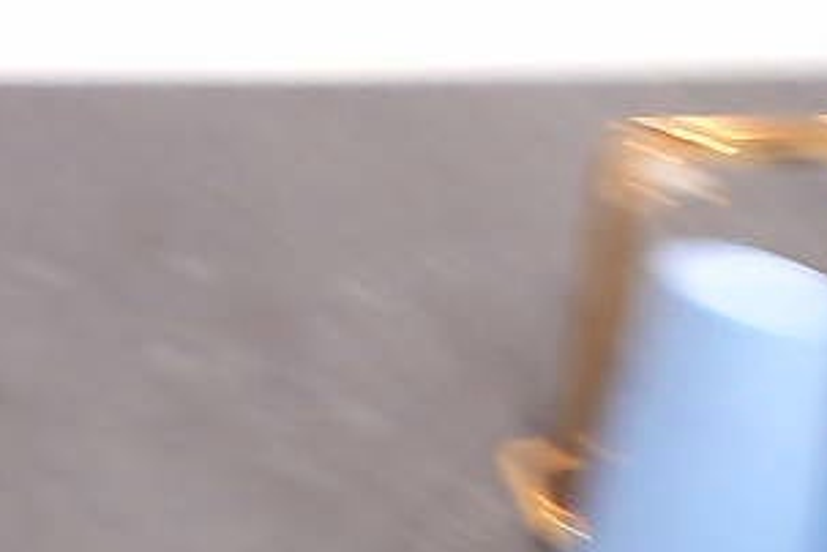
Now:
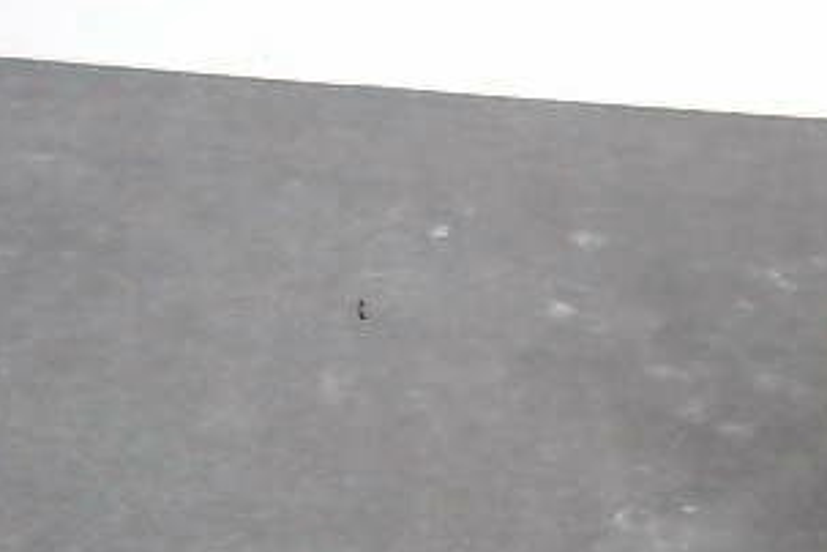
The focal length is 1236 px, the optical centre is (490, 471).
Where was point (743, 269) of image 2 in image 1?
[338, 283]
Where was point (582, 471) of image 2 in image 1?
[191, 547]
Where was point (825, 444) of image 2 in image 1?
[398, 480]
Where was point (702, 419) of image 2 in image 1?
[296, 470]
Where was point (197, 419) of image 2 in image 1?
out of view
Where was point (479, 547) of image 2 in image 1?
out of view
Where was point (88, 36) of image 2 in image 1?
out of view
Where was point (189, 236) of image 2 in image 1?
out of view
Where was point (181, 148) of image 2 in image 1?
out of view
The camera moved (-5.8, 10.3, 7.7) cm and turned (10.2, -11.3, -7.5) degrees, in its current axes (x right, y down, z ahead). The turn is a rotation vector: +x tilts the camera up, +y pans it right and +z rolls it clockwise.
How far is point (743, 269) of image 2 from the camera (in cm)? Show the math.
In image 1: (338, 283)
Lens distortion: small
Without the rotation = (338, 283) rotated by (-10.2, 11.3, 7.5) degrees = (594, 503)
Parallax in y = 503 - 269 = 234 px
Pixels from centre = 503 - 471 = 32 px
Depth = (focal length * move down - pixels from centre * move ahead) / parallax = (1236 * 10.3 - 32 * 7.7) / 234 = (12730.8 - 246.4) / 234 = 12484.4 / 234 = 53.4 cm
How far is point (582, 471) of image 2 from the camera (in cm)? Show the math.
In image 1: (191, 547)
Lens distortion: small
Without the rotation = (191, 547) rotated by (-10.2, 11.3, 7.5) degrees = (414, 743)
Parallax in y = 743 - 471 = 272 px
Pixels from centre = 743 - 471 = 272 px
Depth = (focal length * move down - pixels from centre * move ahead) / parallax = (1236 * 10.3 - 272 * 7.7) / 272 = (12730.8 - 2094.4) / 272 = 10636.4 / 272 = 39.1 cm
